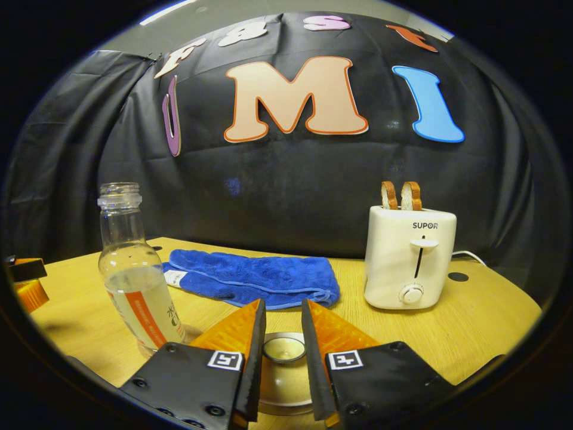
point (342,208) z-depth - 44 cm
point (232,95) z distance from camera - 43 cm
further back: point (311,169) or point (194,144) - point (194,144)
lens-to-point (317,108) distance - 40 cm
point (394,227) depth from viewpoint - 22 cm
point (399,206) camera range - 40 cm
